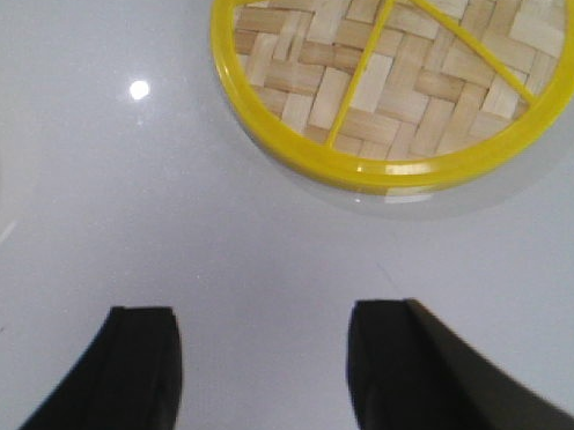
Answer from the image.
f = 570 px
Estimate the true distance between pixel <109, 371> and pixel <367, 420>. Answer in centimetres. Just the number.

4.4

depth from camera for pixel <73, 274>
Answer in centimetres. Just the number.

32.8

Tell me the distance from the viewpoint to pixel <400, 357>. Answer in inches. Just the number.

3.8

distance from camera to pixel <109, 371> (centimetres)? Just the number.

9.0

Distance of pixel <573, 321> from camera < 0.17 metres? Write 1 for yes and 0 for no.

0

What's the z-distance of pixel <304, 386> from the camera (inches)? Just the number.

12.0

